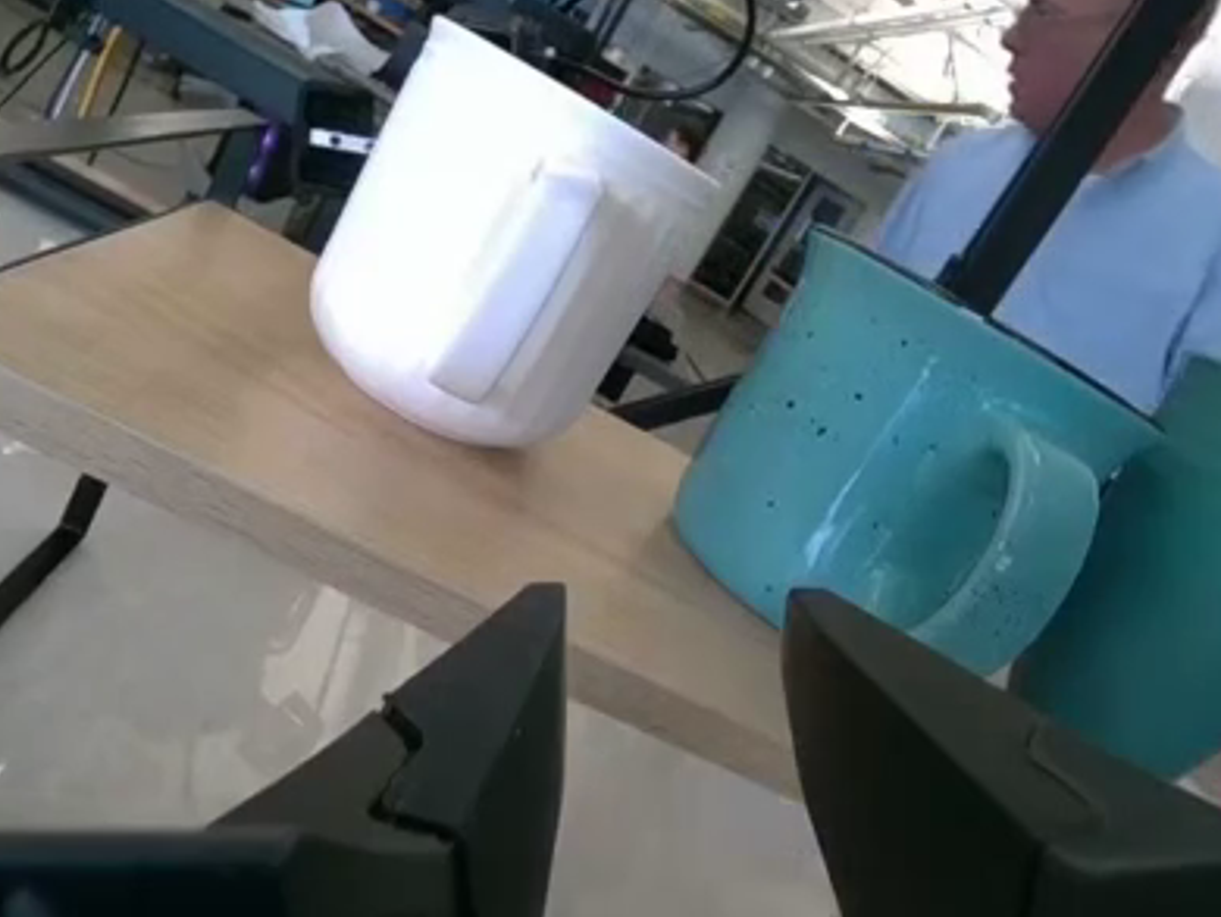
(1) If the image is cropped to the columns between its right edge and the teal mug located at (x=925, y=458)'s center, is the white mug located at (x=502, y=236)'s center inside the crop?
Solution: no
(2) If the white mug located at (x=502, y=236) is dragged toward the teal mug located at (x=925, y=458), which side of the white mug located at (x=502, y=236) trails, right or left?
Solution: left
